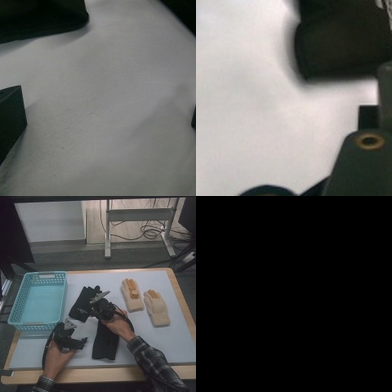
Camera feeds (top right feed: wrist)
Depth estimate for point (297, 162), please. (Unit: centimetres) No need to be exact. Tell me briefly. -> Relative to the camera, point (297, 162) sits at a depth of 13 centimetres.
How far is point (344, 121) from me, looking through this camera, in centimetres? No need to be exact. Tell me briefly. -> In camera coordinates, point (344, 121) has a depth of 13 centimetres.
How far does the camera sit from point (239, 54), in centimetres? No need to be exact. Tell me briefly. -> Looking through the camera, point (239, 54) is about 15 centimetres away.
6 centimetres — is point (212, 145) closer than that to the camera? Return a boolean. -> False
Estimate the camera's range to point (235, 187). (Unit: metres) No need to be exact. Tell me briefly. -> Looking through the camera, point (235, 187) is about 0.14 metres away.
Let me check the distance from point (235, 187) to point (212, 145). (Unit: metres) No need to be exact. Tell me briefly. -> From point (235, 187) to point (212, 145) it is 0.02 metres.
